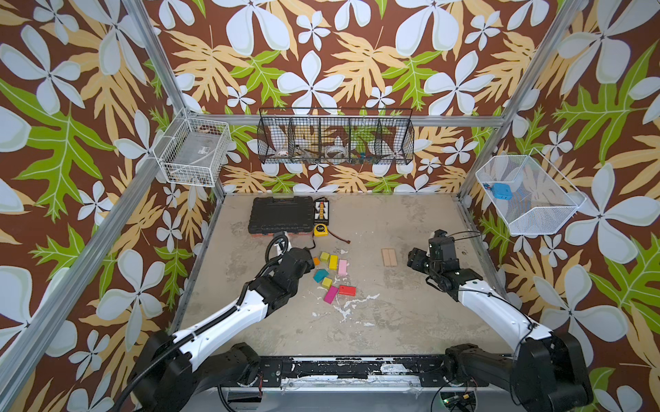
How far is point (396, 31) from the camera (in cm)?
74.3
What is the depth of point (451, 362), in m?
0.67
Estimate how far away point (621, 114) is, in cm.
57.2
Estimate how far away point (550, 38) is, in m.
0.74
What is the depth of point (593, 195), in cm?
63.1
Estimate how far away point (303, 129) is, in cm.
95.6
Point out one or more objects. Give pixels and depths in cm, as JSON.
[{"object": "red wood block", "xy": [348, 290], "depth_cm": 92.0}, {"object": "magenta wood block", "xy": [329, 296], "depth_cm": 90.4}, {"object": "natural wood plank block", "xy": [389, 258], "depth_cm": 99.0}, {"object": "black wire basket", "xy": [292, 135], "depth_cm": 98.2}, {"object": "yellow tape measure", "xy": [320, 229], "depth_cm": 107.0}, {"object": "teal wood block", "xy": [319, 274], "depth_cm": 96.8}]
